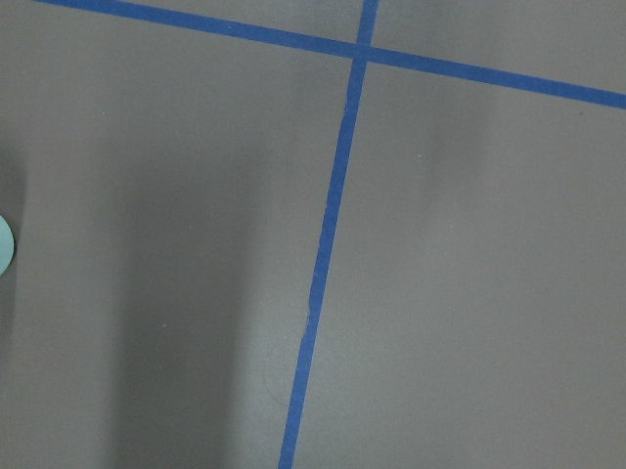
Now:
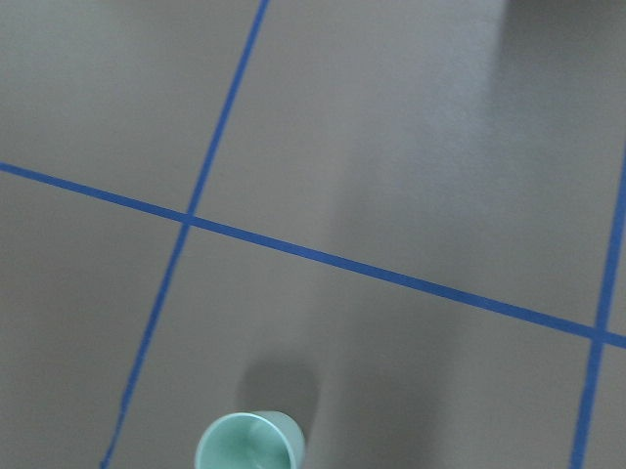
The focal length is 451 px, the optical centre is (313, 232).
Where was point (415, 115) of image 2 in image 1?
out of view
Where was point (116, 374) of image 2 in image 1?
out of view
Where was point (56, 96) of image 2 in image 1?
out of view
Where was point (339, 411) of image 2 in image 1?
[35, 190]
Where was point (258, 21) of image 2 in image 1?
out of view
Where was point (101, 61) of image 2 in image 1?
out of view
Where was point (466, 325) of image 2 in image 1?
[183, 57]
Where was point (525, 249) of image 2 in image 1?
out of view
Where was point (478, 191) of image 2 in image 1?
out of view
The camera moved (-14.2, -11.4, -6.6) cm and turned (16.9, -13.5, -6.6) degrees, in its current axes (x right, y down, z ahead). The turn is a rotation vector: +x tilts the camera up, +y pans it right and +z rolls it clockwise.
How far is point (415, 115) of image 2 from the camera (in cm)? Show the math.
Match in image 1: out of view, so can't triangulate
Depth: about 47.0 cm
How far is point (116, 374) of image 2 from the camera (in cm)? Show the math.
Match in image 1: out of view, so can't triangulate
Depth: about 47.3 cm
